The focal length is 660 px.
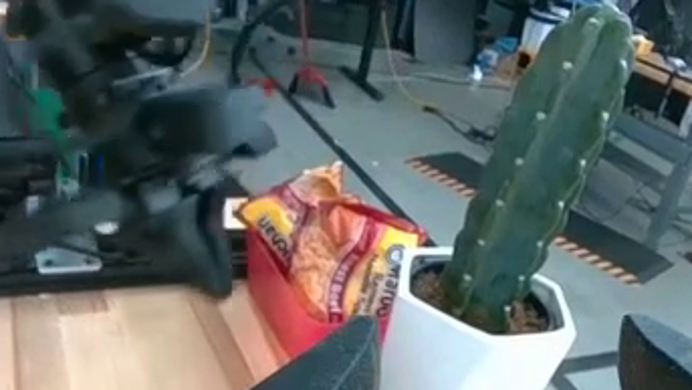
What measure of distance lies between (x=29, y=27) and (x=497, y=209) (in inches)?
11.50

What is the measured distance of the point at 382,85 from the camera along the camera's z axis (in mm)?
5163

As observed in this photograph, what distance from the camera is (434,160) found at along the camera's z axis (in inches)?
150.10

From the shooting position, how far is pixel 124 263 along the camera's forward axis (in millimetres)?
662

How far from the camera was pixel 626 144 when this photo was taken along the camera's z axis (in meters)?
3.750

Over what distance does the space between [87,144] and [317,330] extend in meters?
0.232

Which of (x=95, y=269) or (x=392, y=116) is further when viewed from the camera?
(x=392, y=116)

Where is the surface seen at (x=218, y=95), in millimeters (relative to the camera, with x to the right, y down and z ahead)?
(-69, -55, 393)

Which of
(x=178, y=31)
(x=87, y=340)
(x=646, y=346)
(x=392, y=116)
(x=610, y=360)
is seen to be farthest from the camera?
(x=392, y=116)

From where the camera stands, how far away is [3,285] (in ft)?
1.996

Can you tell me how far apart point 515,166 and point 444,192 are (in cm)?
300.1

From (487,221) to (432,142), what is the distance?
3.737m

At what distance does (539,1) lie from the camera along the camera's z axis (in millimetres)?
5177

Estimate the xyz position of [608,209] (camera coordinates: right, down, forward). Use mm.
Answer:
(1510, 77, 3621)

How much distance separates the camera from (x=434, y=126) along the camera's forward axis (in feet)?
14.695

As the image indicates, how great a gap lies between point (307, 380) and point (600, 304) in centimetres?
271.5

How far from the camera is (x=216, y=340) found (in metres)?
0.597

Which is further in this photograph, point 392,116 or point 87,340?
point 392,116

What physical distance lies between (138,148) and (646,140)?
3.366 m

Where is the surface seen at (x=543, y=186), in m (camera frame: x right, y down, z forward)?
(0.127, -0.005, 0.412)

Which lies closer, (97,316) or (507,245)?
(507,245)

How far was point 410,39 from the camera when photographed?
5249 mm

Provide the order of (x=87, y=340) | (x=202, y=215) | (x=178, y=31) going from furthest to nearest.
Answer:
1. (x=87, y=340)
2. (x=202, y=215)
3. (x=178, y=31)
